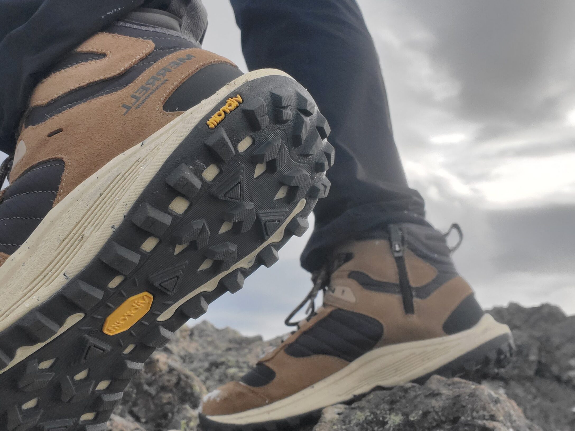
Prompt: The brown suede hiking boot at pixel (x=365, y=335): how wide, in cm? Number only.
Response: 12

Prompt: what length is the lugged rubber outsole at pixel (x=453, y=369)
Use cm. Number only.
Response: 26

Prompt: I'd like the distance from the camera to the brown suede hiking boot at pixel (x=365, y=335). Use cm. Number only.
Response: 55

Prompt: Tell me the distance between the camera and the lugged rubber outsole at pixel (x=453, y=369). Use cm. Number only.
Response: 55

